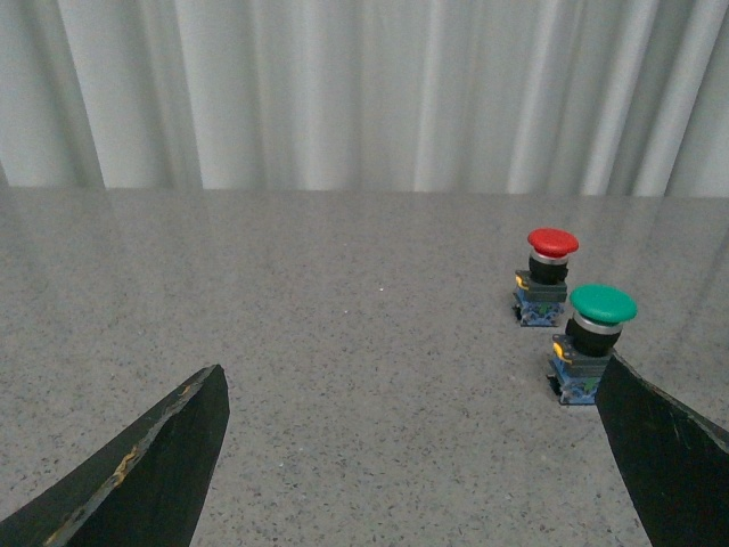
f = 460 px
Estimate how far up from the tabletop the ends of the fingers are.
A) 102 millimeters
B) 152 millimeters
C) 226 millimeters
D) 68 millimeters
B) 152 millimeters
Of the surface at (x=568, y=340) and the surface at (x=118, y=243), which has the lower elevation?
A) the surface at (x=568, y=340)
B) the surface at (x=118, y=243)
B) the surface at (x=118, y=243)
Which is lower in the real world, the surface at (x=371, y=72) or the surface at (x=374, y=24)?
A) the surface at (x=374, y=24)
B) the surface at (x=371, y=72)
B) the surface at (x=371, y=72)
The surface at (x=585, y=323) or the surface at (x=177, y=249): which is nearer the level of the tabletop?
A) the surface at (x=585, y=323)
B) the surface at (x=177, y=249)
B) the surface at (x=177, y=249)
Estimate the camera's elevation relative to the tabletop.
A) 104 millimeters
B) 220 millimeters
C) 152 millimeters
B) 220 millimeters
